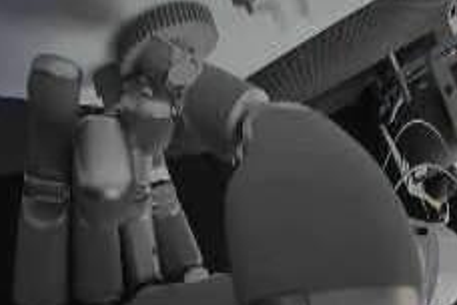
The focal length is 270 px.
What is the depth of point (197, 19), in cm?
13.6
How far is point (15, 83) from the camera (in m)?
0.129
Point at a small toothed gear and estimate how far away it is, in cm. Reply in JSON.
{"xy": [191, 27], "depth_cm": 13.7}
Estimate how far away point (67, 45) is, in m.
0.125
